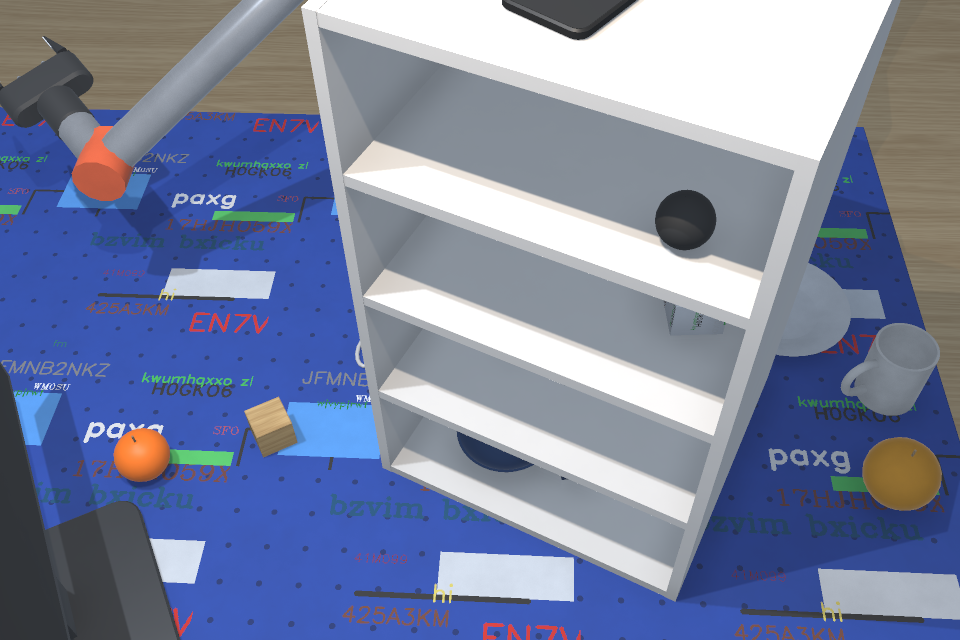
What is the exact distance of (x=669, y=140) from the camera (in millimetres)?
782

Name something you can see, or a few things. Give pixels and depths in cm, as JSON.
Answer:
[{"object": "ball", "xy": [685, 220], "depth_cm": 67.2}]

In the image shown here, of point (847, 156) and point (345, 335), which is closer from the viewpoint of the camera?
point (345, 335)

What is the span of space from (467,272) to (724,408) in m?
0.271

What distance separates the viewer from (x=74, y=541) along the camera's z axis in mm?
1042

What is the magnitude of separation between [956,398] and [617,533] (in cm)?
133.9

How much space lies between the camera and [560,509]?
1.056m

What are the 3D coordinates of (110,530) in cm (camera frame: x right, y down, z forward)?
(-39.9, 22.7, 105.0)

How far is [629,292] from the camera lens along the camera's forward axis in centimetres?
87.1

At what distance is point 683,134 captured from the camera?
579 mm

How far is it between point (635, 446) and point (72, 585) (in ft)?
1.960

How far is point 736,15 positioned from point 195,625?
0.771 m

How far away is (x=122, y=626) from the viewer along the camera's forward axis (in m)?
0.981

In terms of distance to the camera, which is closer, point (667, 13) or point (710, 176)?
point (667, 13)

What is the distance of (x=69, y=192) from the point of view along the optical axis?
4.634 ft

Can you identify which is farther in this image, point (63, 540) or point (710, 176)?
point (63, 540)

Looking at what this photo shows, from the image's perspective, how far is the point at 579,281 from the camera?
88.0 cm

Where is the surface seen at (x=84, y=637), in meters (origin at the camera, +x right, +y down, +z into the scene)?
(-0.396, 0.318, 0.974)
